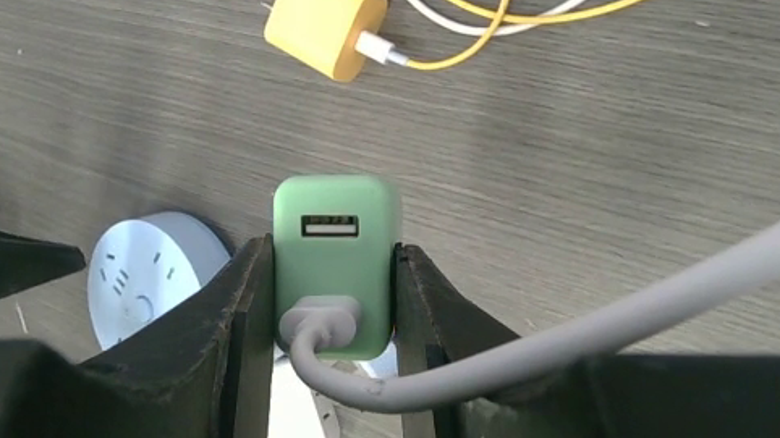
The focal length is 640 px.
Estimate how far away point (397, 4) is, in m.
0.293
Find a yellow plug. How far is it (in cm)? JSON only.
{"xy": [324, 20], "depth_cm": 28.1}
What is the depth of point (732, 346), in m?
0.245
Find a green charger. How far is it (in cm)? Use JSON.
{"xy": [335, 222], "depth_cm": 12.9}
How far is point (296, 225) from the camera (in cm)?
13.0
